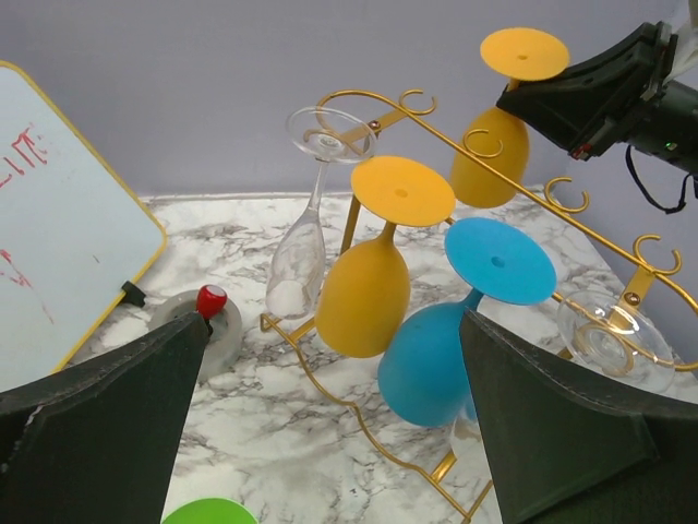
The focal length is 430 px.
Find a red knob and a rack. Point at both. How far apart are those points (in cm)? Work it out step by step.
Red knob: pixel (212, 299), depth ≈ 51.8 cm
Rack: pixel (648, 273), depth ≈ 29.7 cm
Difference across the image ≈ 38.0 cm
Depth difference = 51.8 - 29.7 = 22.1 cm
Straight-line distance = sqrt(difference across the image^2 + depth difference^2) = sqrt(38.0^2 + 22.1^2) = 44.0 cm
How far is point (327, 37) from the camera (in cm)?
58.5
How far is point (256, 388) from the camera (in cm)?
53.5
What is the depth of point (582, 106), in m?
0.364
